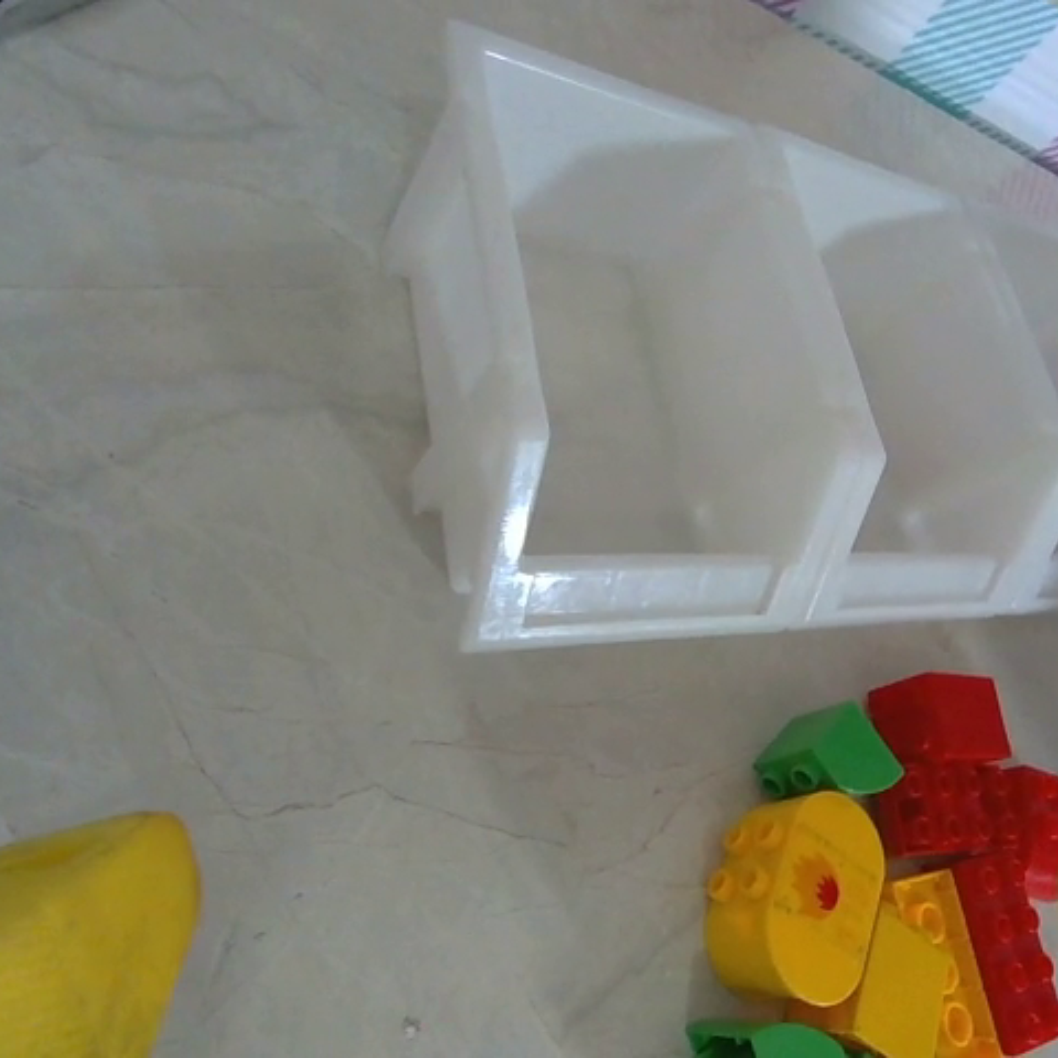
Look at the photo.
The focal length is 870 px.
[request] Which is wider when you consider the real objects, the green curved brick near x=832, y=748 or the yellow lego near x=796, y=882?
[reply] the yellow lego
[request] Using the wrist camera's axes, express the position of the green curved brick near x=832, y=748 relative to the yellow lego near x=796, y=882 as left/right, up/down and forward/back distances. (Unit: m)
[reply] right 0.017 m, then up 0.033 m, then forward 0.028 m
